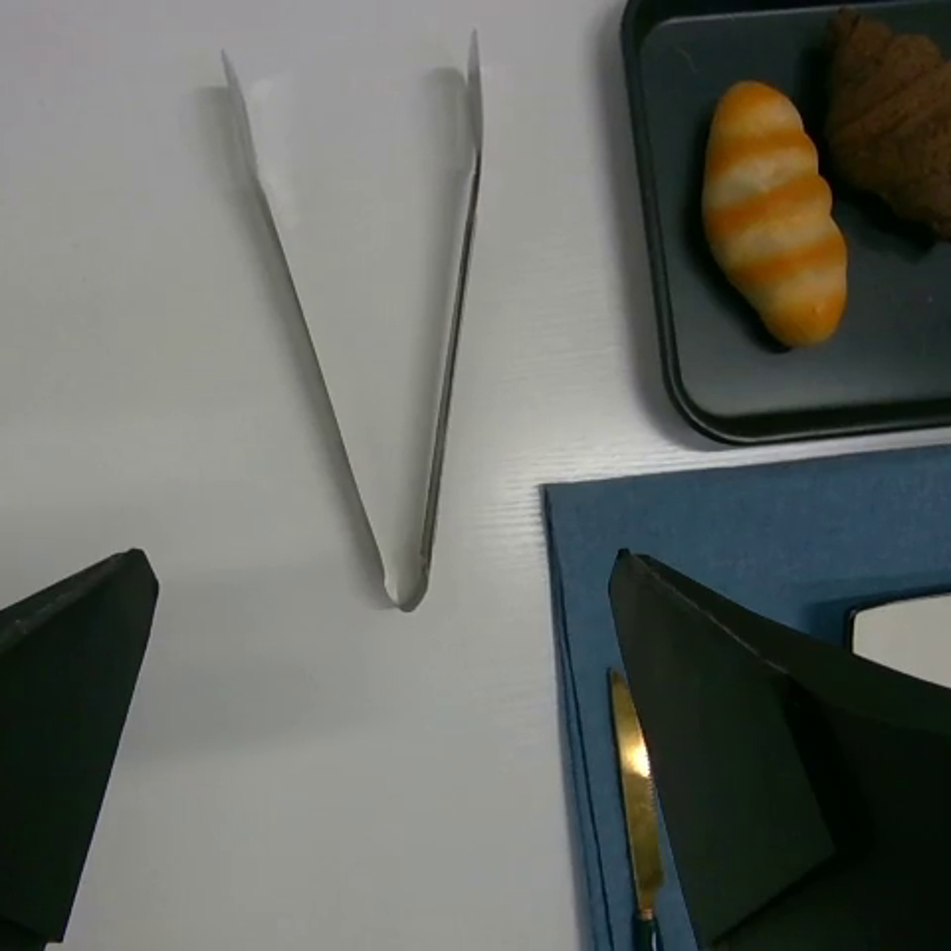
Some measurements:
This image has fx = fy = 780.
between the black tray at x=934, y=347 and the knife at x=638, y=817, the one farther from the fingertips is the black tray.
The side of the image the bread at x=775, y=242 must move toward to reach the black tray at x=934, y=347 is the right.
